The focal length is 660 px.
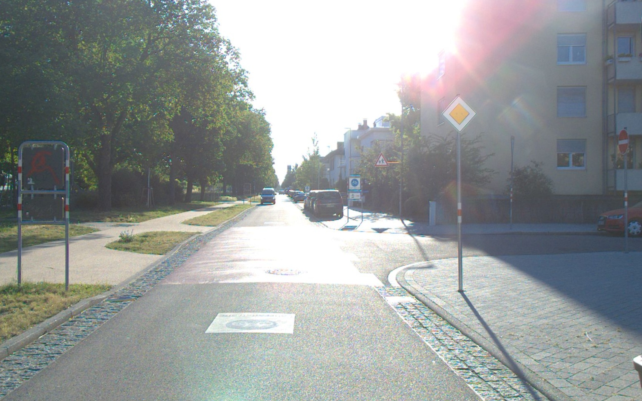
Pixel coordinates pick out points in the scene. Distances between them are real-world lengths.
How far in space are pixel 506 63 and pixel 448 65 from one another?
11.0 feet

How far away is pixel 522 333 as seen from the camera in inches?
294

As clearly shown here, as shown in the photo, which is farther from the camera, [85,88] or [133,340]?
[85,88]

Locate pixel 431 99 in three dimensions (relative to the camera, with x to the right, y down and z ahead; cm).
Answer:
(720, -627, 4313)

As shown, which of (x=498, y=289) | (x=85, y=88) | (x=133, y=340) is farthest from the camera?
(x=85, y=88)

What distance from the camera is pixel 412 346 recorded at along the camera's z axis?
7111mm

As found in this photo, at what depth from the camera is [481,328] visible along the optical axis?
781 centimetres

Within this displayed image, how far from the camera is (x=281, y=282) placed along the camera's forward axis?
1157cm

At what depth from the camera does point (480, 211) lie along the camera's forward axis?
93.0 feet

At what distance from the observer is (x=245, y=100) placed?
2685 inches

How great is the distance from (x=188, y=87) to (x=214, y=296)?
23328mm

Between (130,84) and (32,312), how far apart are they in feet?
80.1

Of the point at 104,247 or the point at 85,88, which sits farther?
the point at 85,88

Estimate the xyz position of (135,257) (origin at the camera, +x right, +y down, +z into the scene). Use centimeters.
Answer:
(-435, 129, 1550)

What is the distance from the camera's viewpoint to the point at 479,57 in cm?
3620

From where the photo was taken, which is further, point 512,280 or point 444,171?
point 444,171

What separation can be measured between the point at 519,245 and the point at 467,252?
261 centimetres

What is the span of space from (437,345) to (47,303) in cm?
546

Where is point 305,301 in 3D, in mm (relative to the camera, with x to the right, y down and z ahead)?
(-225, 1409, 9687)

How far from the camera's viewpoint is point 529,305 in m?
9.23

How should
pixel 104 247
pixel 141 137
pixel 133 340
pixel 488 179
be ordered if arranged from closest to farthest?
pixel 133 340
pixel 104 247
pixel 488 179
pixel 141 137

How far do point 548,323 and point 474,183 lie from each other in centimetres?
2904

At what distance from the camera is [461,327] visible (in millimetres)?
8014
